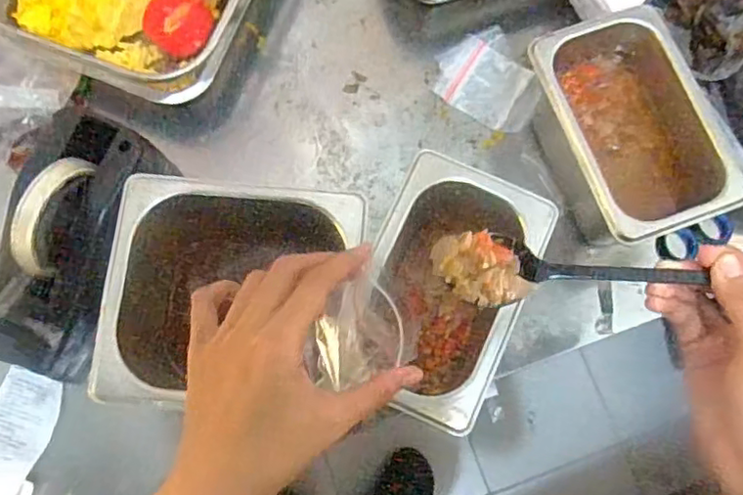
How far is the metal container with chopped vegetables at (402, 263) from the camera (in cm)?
47.5
